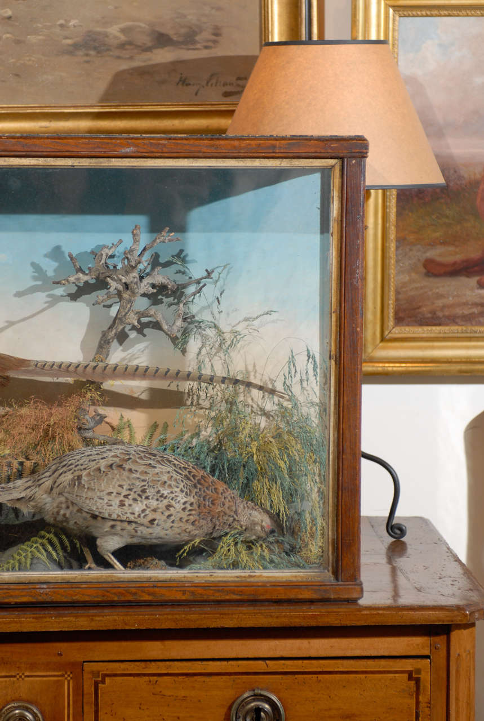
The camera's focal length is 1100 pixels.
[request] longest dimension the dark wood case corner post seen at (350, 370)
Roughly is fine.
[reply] 0.6 m
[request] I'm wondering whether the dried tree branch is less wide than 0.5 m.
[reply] yes
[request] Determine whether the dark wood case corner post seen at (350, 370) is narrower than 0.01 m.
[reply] no
